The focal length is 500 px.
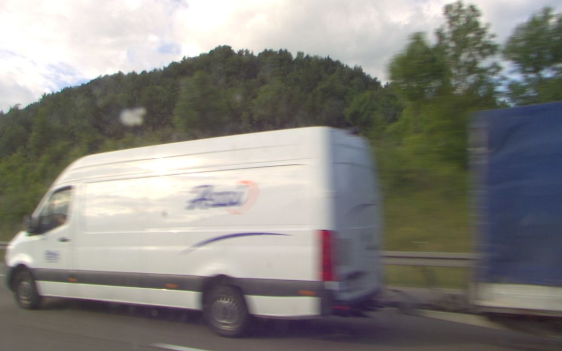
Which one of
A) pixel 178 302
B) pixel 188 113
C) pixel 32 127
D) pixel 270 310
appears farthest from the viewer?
pixel 32 127

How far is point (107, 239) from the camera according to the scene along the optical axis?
24.1 ft

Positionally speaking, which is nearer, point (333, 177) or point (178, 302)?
point (333, 177)

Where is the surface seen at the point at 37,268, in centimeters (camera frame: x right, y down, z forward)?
(-423, 154, 839)

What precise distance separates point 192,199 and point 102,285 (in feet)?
7.07

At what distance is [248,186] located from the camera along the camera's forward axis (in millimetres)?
6390

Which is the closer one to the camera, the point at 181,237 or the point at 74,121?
the point at 181,237

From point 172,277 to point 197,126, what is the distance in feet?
88.9

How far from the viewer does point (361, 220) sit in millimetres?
5610

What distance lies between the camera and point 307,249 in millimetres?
5851

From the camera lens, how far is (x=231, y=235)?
20.9 feet

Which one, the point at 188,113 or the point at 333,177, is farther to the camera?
the point at 188,113

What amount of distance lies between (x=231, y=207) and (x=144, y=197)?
1.57 m

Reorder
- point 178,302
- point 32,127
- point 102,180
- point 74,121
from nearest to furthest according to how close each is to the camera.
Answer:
point 178,302
point 102,180
point 32,127
point 74,121

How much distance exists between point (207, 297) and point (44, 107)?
143 ft

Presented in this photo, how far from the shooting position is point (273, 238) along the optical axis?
19.8 ft

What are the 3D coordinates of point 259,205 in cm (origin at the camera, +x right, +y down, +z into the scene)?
(-27, 36, 623)

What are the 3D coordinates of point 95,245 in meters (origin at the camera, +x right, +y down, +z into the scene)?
(-2.89, 1.04, 7.60)

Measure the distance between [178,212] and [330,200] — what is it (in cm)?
226

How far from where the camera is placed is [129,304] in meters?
7.31

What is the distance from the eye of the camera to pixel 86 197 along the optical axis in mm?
7827

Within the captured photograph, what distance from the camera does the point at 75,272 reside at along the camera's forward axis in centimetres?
772

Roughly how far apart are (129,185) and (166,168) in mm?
720
